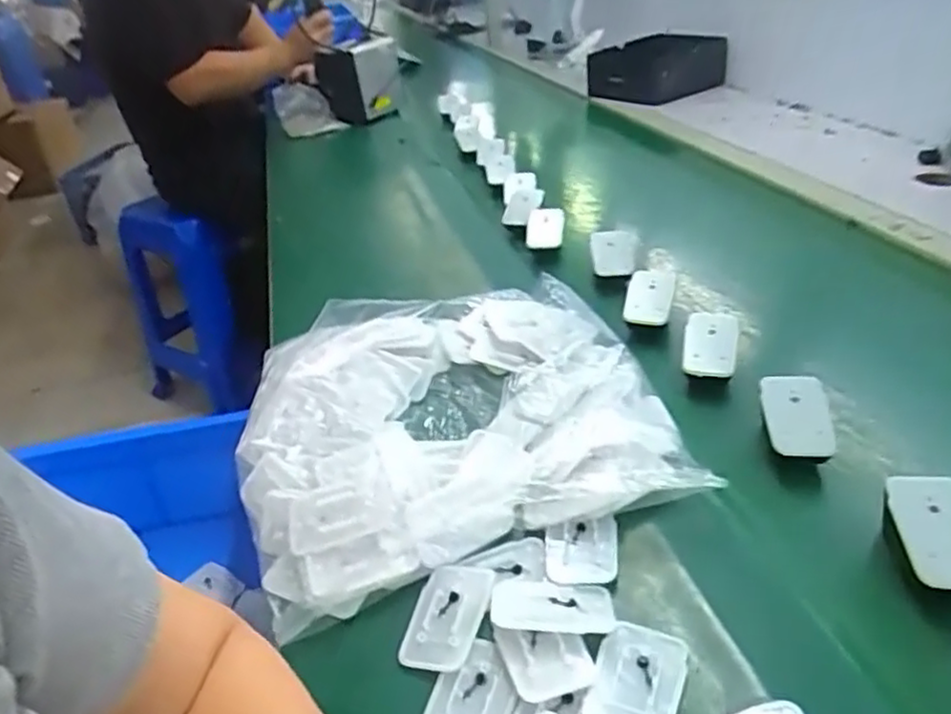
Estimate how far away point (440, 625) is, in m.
0.410
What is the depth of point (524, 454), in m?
0.515
